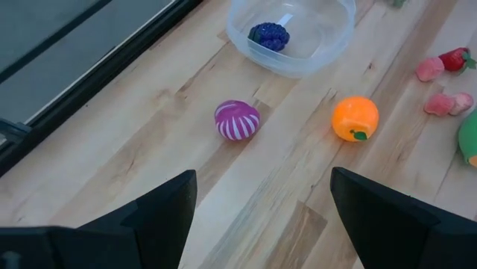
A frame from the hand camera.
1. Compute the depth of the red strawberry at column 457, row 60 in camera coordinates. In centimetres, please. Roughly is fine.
33 centimetres
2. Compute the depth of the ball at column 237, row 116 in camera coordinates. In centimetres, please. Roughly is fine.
28 centimetres
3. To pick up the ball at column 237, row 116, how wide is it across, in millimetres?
53 millimetres
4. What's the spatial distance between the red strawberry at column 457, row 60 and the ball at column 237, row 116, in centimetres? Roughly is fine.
32 centimetres
